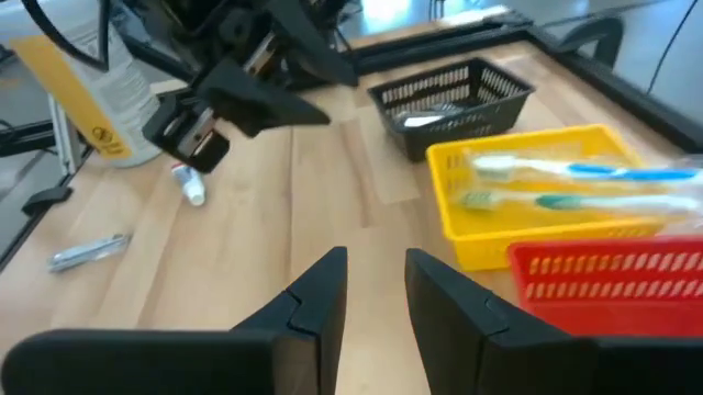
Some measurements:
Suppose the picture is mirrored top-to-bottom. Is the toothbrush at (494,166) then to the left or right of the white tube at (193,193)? Right.
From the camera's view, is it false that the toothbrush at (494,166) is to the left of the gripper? Yes.
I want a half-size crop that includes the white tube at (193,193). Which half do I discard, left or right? Right.
